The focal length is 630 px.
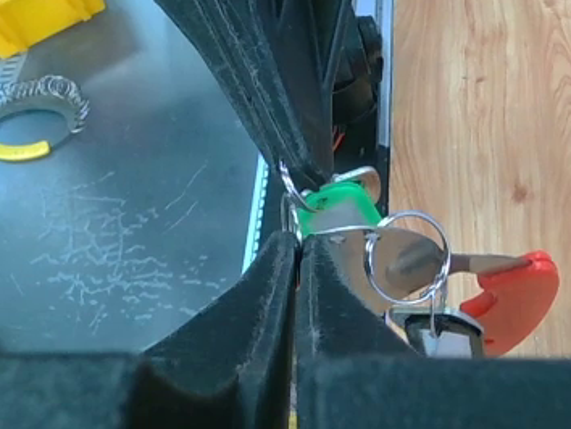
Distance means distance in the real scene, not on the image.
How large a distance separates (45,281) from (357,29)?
0.39 m

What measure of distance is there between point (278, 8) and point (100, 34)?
0.69 metres

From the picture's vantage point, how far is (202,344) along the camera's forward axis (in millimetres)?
85

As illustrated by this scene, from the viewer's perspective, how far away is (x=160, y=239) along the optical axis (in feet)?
2.02

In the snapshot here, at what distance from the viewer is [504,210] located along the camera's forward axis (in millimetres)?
532

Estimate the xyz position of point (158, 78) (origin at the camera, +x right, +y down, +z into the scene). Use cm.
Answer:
(-14.4, -15.6, 71.9)

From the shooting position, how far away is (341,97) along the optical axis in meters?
0.55

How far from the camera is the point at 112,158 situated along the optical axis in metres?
0.68

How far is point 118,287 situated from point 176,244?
67 millimetres

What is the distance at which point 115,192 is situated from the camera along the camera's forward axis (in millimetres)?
660

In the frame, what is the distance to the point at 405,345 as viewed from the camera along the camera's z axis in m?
0.08

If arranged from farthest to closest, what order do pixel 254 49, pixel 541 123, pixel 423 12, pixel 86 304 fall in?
1. pixel 423 12
2. pixel 86 304
3. pixel 541 123
4. pixel 254 49

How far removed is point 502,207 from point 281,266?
1.492ft

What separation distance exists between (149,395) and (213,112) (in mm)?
651

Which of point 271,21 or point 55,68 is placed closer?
point 271,21

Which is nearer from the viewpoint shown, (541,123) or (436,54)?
(541,123)

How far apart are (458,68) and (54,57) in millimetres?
494

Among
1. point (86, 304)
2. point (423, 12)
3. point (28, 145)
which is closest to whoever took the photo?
point (86, 304)

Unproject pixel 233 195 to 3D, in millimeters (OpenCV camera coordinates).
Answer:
(-50, -19, 617)

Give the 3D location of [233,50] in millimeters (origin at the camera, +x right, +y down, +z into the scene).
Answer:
(-12, -39, 147)

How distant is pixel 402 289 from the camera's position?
6.32 inches

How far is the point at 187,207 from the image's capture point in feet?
2.05

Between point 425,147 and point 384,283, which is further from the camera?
point 425,147
